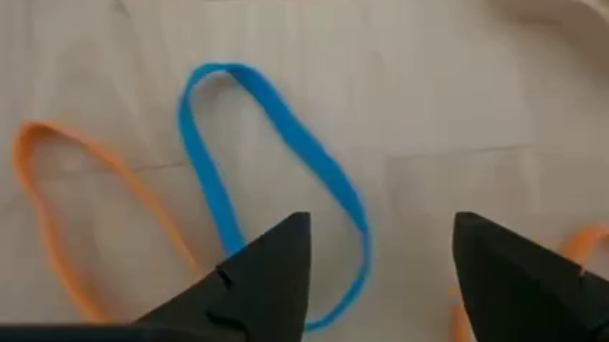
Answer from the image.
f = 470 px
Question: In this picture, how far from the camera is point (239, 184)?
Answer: About 0.128 meters from the camera.

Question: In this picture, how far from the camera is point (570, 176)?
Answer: About 0.135 meters from the camera.

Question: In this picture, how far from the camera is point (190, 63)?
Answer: About 0.131 meters from the camera.

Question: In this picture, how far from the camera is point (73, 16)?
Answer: About 0.130 meters from the camera.

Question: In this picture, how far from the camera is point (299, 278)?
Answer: About 0.090 meters from the camera.

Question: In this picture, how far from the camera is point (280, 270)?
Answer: About 0.077 meters from the camera.

